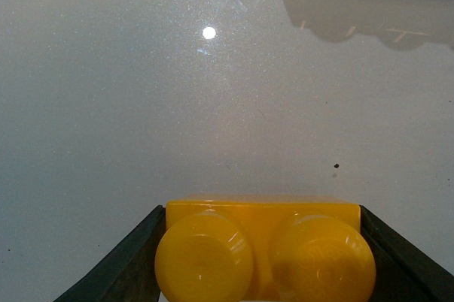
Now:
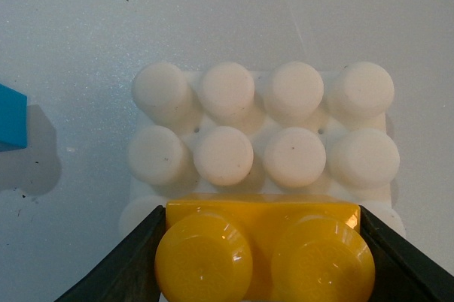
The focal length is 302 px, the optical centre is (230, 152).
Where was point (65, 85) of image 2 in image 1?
out of view
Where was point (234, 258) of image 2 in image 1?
moved
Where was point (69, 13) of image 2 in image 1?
out of view
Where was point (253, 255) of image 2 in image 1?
moved
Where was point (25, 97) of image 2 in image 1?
out of view
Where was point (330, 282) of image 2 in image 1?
moved
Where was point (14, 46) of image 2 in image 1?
out of view
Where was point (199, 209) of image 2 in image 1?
moved
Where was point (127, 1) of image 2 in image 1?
out of view
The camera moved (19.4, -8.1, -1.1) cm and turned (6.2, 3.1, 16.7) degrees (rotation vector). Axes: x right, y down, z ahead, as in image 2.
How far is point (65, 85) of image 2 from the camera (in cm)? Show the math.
Same point in image 1: out of view, so can't triangulate
Depth by eye ≈ 16.8 cm
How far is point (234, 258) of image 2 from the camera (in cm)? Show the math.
Same point in image 1: it moved, so can't triangulate
Depth by eye ≈ 7.5 cm
